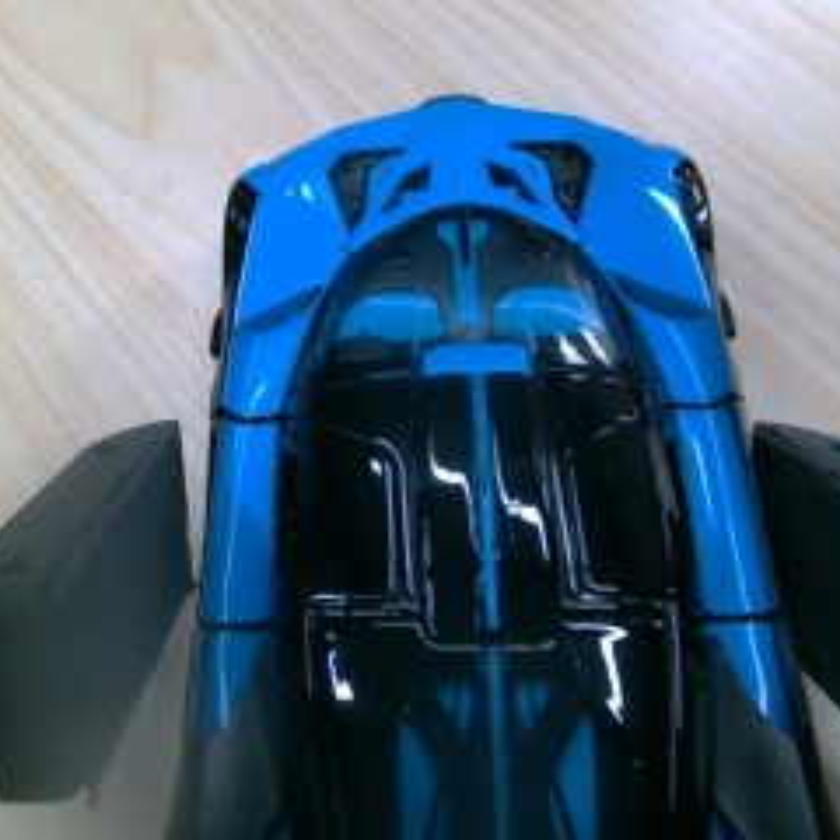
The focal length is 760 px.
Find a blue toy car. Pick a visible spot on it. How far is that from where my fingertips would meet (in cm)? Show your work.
Where the fingertips would meet: at (454, 463), depth ≈ 11.2 cm
Blue toy car: at (491, 638), depth ≈ 6.8 cm
Forward = object depth - fingertip depth = 6.8 - 11.2 = -4.4 cm
Right of the fingertips ≈ 0.0 cm
Down from the fingertips ≈ 1.3 cm
Straight-line distance = sqrt(forward^2 + right^2 + down^2) = sqrt((-4.4)^2 + 0.0^2 + 1.3^2) = 4.6 cm
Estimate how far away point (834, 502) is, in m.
0.073
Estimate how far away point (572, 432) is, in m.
0.074
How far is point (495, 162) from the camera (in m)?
0.084
